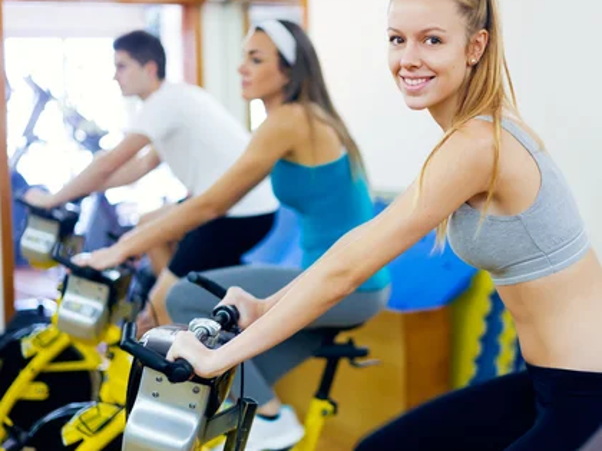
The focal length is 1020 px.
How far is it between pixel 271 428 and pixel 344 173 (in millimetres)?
703

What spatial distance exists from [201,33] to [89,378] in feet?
8.71

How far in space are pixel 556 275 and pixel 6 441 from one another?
2664 mm

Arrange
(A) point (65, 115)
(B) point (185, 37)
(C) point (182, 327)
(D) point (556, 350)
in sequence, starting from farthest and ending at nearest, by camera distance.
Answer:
(A) point (65, 115) → (B) point (185, 37) → (C) point (182, 327) → (D) point (556, 350)

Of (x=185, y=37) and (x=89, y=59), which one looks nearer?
(x=185, y=37)

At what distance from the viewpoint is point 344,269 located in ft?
5.07

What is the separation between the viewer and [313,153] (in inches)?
108

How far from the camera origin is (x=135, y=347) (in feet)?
5.52

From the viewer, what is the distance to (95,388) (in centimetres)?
352

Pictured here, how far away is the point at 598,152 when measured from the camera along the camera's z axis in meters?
3.45

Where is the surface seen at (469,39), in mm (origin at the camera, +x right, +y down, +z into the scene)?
(276, -306, 1660)

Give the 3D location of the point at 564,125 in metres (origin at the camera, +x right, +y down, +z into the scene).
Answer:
(0.93, -0.36, 3.57)

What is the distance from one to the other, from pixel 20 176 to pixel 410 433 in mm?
6638

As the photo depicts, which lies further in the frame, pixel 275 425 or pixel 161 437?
pixel 275 425

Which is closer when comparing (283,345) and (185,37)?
(283,345)

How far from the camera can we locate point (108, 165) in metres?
3.54

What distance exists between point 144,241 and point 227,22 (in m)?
3.26

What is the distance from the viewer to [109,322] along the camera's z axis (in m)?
2.94

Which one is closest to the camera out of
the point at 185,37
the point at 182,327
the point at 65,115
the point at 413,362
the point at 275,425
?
the point at 182,327

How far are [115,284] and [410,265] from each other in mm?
1365

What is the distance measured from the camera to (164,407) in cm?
174

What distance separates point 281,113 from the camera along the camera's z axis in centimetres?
275

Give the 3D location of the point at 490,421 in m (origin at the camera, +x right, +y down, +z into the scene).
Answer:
(0.33, 0.35, 1.77)
